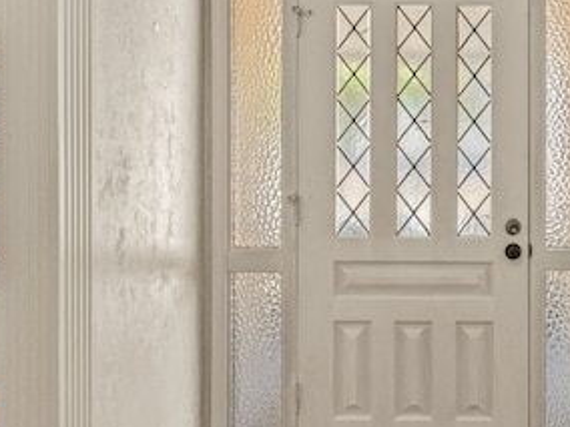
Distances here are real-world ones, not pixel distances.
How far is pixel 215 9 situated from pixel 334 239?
3.57ft

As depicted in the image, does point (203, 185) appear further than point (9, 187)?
Yes

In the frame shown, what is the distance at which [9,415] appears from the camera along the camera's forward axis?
2.07 metres

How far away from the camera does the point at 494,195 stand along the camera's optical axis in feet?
10.7

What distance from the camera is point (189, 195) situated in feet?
10.8

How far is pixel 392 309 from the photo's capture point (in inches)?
132

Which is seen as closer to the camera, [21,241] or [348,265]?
[21,241]

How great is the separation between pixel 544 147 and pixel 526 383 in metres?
1.00

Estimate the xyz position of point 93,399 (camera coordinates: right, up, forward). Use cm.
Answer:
(-50, -50, 231)

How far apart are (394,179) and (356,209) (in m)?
0.21

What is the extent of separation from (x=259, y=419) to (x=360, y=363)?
1.62 ft

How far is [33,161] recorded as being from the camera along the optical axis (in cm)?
201

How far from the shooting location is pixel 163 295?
9.69ft

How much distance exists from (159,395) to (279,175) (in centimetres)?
102

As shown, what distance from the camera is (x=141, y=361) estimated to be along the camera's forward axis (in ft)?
8.96

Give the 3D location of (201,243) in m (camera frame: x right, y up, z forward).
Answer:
(-0.34, -0.12, 3.46)

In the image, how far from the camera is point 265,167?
11.3 ft

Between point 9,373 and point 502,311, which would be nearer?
point 9,373

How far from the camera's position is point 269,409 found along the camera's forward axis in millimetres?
3500

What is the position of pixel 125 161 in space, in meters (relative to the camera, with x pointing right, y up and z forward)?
(-0.48, 0.16, 2.55)

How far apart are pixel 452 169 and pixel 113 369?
1.55 meters
